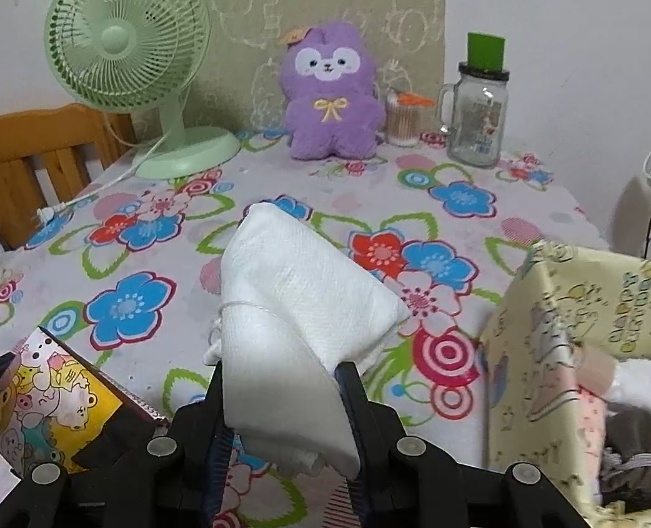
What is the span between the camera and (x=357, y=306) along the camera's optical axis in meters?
0.125

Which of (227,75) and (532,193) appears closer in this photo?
(532,193)

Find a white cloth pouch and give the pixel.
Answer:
[294,312]

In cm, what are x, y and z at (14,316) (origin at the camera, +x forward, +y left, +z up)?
(28.5, 30.4, -5.0)

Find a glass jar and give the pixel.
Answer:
(474, 119)

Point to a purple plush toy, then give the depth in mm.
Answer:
(333, 100), 486 mm

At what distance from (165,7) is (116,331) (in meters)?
0.355

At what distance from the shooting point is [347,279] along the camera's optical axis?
0.426 ft

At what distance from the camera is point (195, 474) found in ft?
0.223

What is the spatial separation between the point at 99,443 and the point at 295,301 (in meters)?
0.076

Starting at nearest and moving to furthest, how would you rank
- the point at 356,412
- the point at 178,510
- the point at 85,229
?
the point at 178,510
the point at 356,412
the point at 85,229

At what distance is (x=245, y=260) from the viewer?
118 mm

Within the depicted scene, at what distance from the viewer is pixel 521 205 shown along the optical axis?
1.398ft

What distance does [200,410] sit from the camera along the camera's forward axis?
0.088 meters

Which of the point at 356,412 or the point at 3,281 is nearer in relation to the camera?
the point at 356,412

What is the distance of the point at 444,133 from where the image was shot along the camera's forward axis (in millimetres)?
615

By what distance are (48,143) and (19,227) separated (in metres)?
0.295

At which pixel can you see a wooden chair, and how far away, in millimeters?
(2, 167), 644 millimeters

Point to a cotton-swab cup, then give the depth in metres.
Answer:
(403,119), 0.537 metres

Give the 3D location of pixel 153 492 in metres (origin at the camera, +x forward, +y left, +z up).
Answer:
(0.059, 0.032, -0.044)

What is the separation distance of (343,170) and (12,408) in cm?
45.6

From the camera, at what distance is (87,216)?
428 millimetres

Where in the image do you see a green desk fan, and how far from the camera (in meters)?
(130, 35), 0.340 meters
